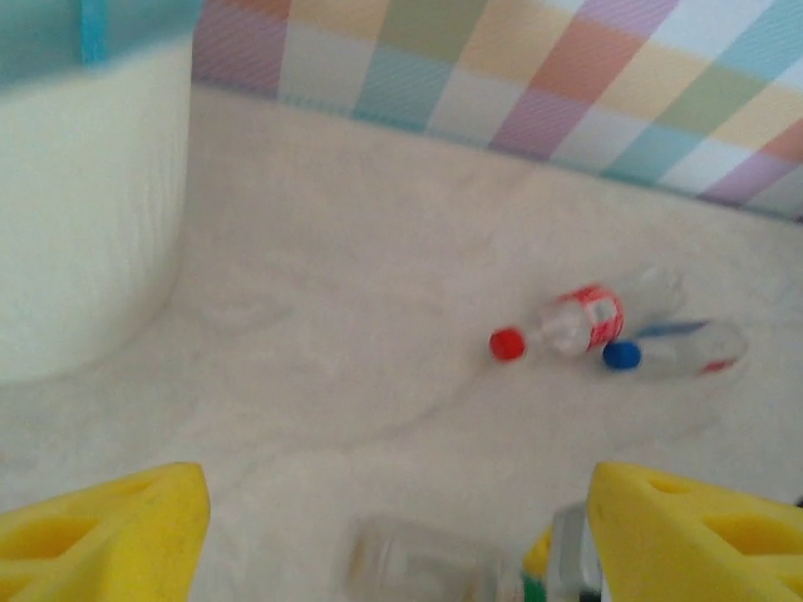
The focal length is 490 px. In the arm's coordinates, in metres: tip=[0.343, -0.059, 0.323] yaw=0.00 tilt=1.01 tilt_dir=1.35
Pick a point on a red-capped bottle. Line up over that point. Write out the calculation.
Red-capped bottle: at (584, 320)
Spot straight below the gripper: (253, 557)
Offset right in the image ≈ 0.262 m
Offset up in the image ≈ 0.191 m
Image right, in the arm's axes = (cos(yaw), sin(yaw)) = (cos(0.00), sin(0.00)) = (1.000, 0.000)
Image up, in the arm's axes = (-sin(yaw), cos(yaw)) = (0.000, 1.000)
Move = offset right × image right + offset up × image up = 0.262 × (1.000, 0.000) + 0.191 × (0.000, 1.000) = (0.262, 0.191) m
New position = tip + move = (0.343, -0.059) + (0.262, 0.191) = (0.605, 0.132) m
Distance to move = √(0.262² + 0.191²) = 0.324 m
Lined up already (within 0.02 m)? 0.324 ≥ 0.02, so no
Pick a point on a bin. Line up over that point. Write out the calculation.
Bin: at (75, 213)
Spot straight below the gripper: (253, 557)
Offset right in the image ≈ -0.106 m
Offset up in the image ≈ 0.119 m
Image right, in the arm's axes = (cos(yaw), sin(yaw)) = (cos(0.00), sin(0.00)) = (1.000, 0.000)
Image up, in the arm's axes = (-sin(yaw), cos(yaw)) = (0.000, 1.000)
Move = offset right × image right + offset up × image up = -0.106 × (1.000, 0.000) + 0.119 × (0.000, 1.000) = (-0.106, 0.119) m
New position = tip + move = (0.343, -0.059) + (-0.106, 0.119) = (0.237, 0.060) m
Distance to move = √((-0.106)² + 0.119²) = 0.159 m
Lined up already (within 0.02 m)? 0.159 ≥ 0.02, so no
